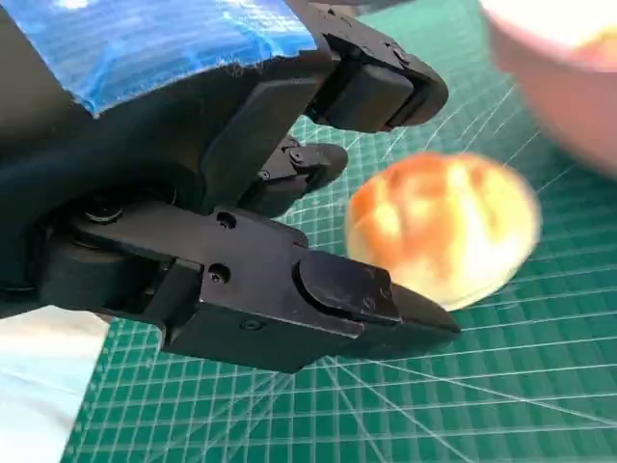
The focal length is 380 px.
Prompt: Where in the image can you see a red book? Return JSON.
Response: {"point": null}

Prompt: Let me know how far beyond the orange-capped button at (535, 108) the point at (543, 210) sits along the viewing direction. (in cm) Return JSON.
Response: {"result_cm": null}

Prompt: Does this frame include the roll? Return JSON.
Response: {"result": true}

